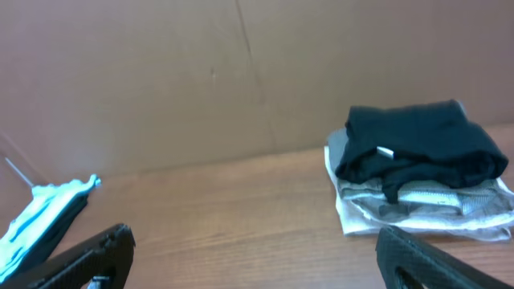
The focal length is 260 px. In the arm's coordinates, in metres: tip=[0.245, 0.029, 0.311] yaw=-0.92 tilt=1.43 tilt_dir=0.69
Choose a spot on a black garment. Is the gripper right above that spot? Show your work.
Black garment: at (446, 152)
Where the gripper would land: below the picture
Offset right in the picture ≈ 0.234 m
Offset up in the picture ≈ 0.248 m
Picture right, in the arm's axes = (cos(yaw), sin(yaw)) = (cos(-0.92), sin(-0.92)) = (0.606, -0.796)
Picture up, in the arm's axes = (-sin(yaw), cos(yaw)) = (0.796, 0.606)
Move = offset right × picture right + offset up × picture up = 0.234 × (0.606, -0.796) + 0.248 × (0.796, 0.606) = (0.339, -0.036) m
Target = tip + move = (0.245, 0.029) + (0.339, -0.036) = (0.584, -0.007) m
Length of the move = √(0.339² + (-0.036)²) = 0.341 m
Lined up (within 0.02 m)? 0.341 ≥ 0.02, so no
